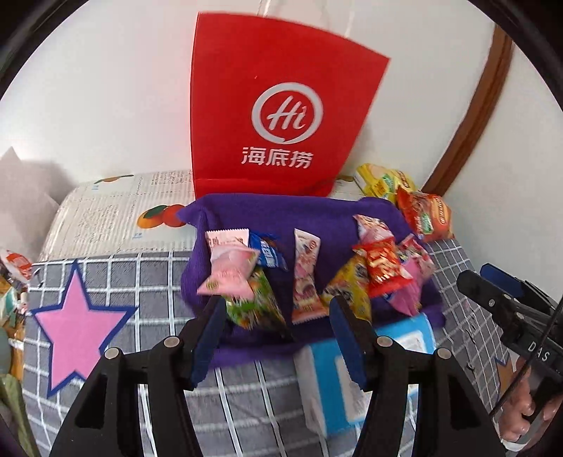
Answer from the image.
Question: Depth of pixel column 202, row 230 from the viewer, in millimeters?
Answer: 244

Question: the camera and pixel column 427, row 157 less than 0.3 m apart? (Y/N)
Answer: N

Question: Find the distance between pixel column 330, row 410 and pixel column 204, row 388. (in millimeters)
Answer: 119

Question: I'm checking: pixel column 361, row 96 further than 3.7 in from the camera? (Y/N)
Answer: Y

